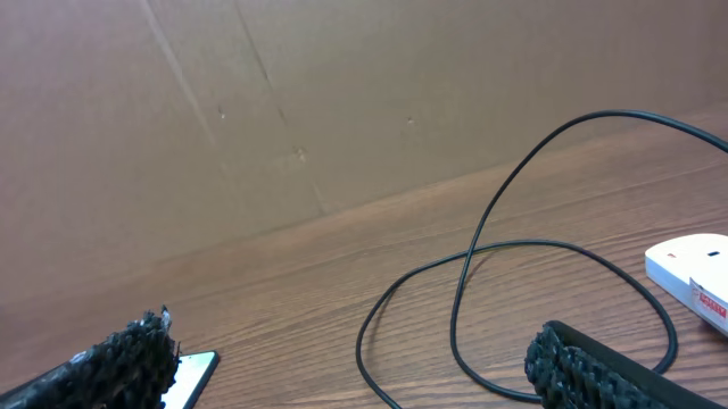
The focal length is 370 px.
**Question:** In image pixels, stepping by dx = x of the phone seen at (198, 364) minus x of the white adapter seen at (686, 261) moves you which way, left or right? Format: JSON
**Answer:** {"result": "left"}

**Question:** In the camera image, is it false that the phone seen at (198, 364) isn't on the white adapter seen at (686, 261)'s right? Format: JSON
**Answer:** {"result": "no"}

